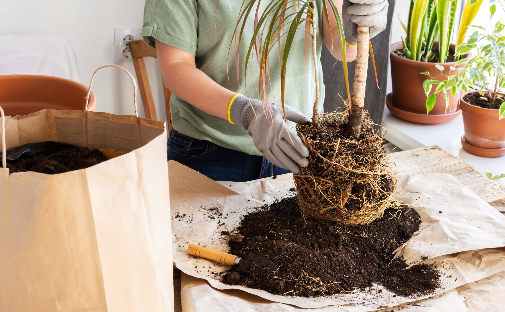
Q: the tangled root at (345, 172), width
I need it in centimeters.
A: Something like 21.8 cm.
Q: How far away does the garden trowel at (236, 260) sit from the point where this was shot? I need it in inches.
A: Looks like 37.0 in.
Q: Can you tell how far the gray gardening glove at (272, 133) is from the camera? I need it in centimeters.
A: Roughly 105.2 cm.
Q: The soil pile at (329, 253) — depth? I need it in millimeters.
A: That's 965 mm.
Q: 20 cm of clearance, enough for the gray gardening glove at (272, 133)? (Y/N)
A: Y.
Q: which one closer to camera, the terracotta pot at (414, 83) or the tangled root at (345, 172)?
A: The tangled root is in front.
